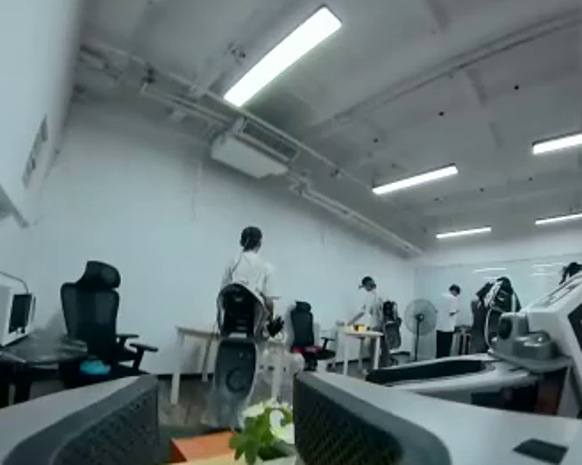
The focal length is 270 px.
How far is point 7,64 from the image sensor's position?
0.61 meters

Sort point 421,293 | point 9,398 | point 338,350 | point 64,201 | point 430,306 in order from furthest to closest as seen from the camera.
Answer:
1. point 421,293
2. point 430,306
3. point 338,350
4. point 64,201
5. point 9,398

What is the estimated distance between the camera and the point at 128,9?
153.7cm

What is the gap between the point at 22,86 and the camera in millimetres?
835

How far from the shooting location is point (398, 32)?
220.8cm

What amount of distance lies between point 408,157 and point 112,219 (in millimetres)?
4605

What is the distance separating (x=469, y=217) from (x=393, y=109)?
4101 mm

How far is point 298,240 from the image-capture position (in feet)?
14.50

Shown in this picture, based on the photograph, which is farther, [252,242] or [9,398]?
[252,242]

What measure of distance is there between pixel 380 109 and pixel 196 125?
96.90 inches

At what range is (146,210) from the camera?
2740mm

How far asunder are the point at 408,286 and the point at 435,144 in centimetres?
421.9

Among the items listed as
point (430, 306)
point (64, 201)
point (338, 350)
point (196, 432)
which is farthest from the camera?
point (430, 306)

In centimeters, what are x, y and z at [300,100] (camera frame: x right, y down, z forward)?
(16.6, -163.0, 319.7)

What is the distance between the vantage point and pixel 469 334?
4494mm

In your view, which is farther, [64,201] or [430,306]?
[430,306]

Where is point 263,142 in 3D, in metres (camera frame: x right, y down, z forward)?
(-0.306, -1.089, 3.175)

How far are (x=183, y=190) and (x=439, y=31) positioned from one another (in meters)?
3.22

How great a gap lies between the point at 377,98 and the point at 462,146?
6.634 feet

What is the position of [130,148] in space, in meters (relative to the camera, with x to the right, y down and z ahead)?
(-1.834, -1.028, 2.701)

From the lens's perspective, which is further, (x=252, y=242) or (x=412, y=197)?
(x=412, y=197)

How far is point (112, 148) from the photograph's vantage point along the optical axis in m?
2.55

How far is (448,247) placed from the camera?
246.38 inches
